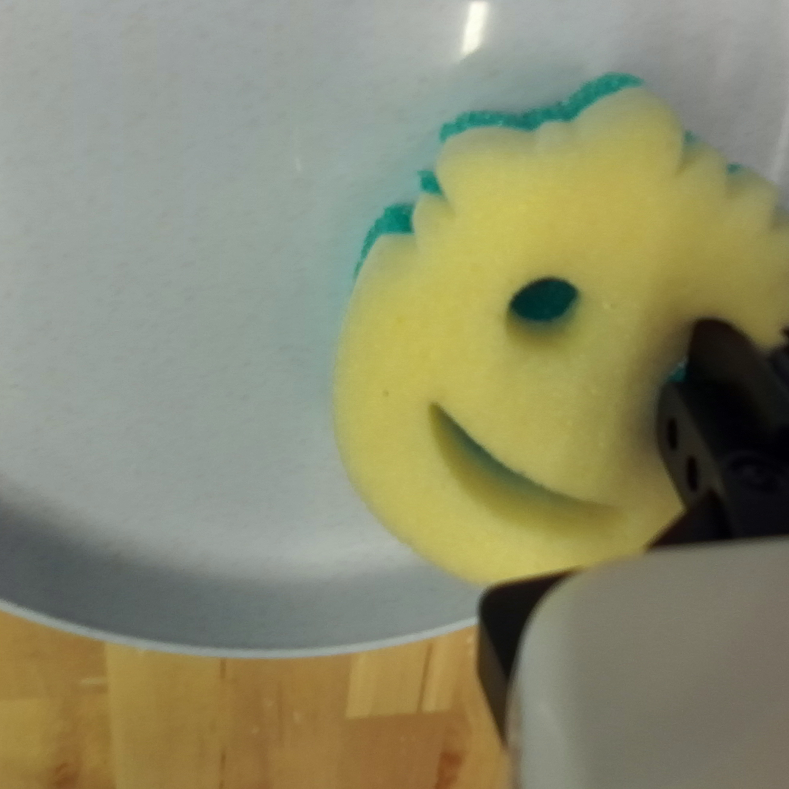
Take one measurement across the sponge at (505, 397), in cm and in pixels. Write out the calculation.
Actual span ≈ 9.7 cm
Endpoints: (403, 541), (692, 138)
Span in pixels = √((692 - 403)² + (541 - 138)²) = 496 px
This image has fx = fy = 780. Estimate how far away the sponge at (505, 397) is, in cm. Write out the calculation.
Distance = focal length × actual span / span in pixels = 780 × 9.7 / 496 = 15.3 cm
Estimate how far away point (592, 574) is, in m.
0.078
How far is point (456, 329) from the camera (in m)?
0.146
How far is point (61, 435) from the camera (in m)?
0.181
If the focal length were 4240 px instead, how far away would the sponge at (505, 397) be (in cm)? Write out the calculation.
Distance = focal length × actual span / span in pixels = 4240 × 9.7 / 496 = 82.9 cm
